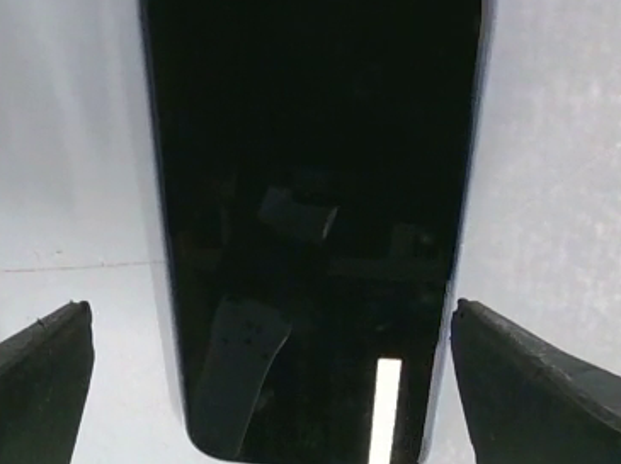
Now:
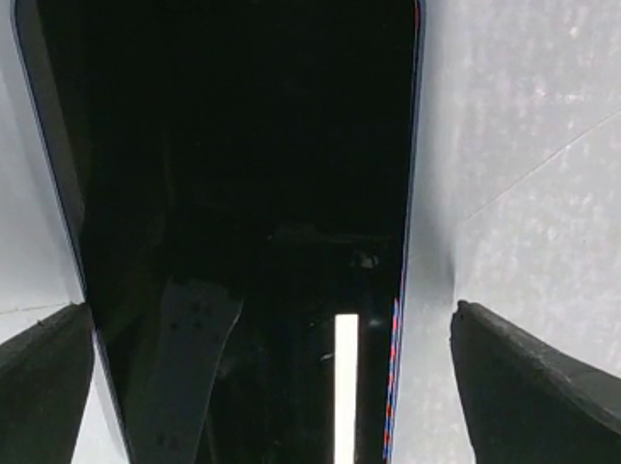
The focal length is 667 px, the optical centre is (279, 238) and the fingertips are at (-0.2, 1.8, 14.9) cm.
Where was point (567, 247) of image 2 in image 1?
[614, 242]
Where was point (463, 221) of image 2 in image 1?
[516, 211]
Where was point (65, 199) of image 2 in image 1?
[162, 162]
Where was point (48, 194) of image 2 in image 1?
[145, 161]
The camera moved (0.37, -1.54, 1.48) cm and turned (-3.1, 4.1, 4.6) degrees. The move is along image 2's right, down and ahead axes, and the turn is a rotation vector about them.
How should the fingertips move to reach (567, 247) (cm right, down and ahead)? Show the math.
In image 1: (614, 242)
Lens distortion: small
With the camera's turn undone = (614, 242) rotated by (3.1, -4.1, -4.6) degrees = (555, 182)
Parallax in y = 182 − 247 = -65 px
Pixels from centre = 182 − 238 = -56 px
Depth = (focal length × move down − pixels from centre × move ahead) ÷ parallax = (667 × (-1.54) − (-56) × 1.48) ÷ (-65) = (-1027.18 − (-82.88)) ÷ (-65) = -944.3 ÷ (-65) = 14.5 cm
Right of the camera = (x − centre x) × depth ÷ focal length = (567 − 279) × 14.5 ÷ 667 = 6.3 cm
Down from the camera = (y − centre y) × depth ÷ focal length = (247 − 238) × 14.5 ÷ 667 = 0.2 cm
Offset = (right, down, depth) − fingertips = (6.3, 0.2, 14.5) − (-0.2, 1.8, 14.9) = (6.5, -1.6, -0.4) cm
Would the fingertips close on that exact spot? no
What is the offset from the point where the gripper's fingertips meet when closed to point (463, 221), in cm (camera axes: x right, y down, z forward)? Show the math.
In image 1: (516, 211)
Lens distortion: small
With the camera's turn undone = (516, 211) rotated by (3.1, -4.1, -4.6) degrees = (460, 159)
Parallax in y = 159 − 221 = -62 px
Pixels from centre = 159 − 238 = -79 px
Depth = (focal length × move down − pixels from centre × move ahead) ÷ parallax = (667 × (-1.54) − (-79) × 1.48) ÷ (-62) = (-1027.18 − (-116.92)) ÷ (-62) = -910.26 ÷ (-62) = 14.7 cm
Right of the camera = (x − centre x) × depth ÷ focal length = (463 − 279) × 14.7 ÷ 667 = 4.1 cm
Down from the camera = (y − centre y) × depth ÷ focal length = (221 − 238) × 14.7 ÷ 667 = -0.4 cm
Offset = (right, down, depth) − fingertips = (4.1, -0.4, 14.7) − (-0.2, 1.8, 14.9) = (4.3, -2.2, -0.2) cm
Would the fingertips close on that exact spot? maybe
